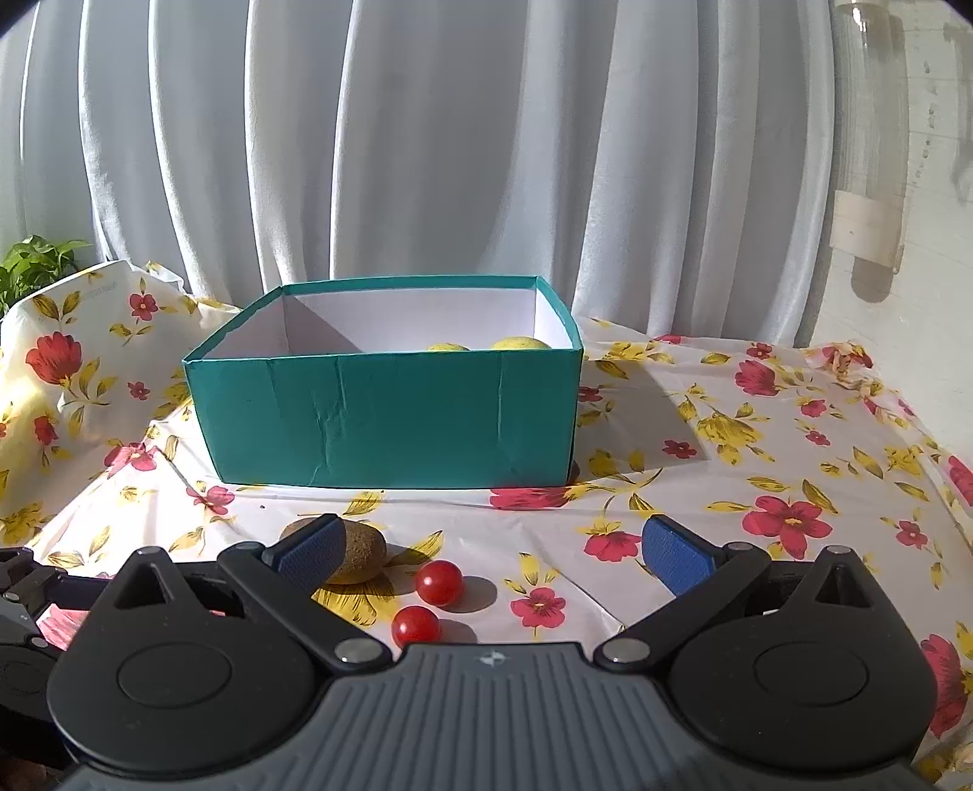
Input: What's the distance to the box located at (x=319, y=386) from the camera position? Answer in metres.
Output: 0.280 metres.
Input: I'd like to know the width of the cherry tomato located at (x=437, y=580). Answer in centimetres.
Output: 2.6 centimetres.
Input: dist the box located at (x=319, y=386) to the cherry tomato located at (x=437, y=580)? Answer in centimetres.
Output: 14.4 centimetres.
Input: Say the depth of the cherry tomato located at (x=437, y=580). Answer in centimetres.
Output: 23.4 centimetres.
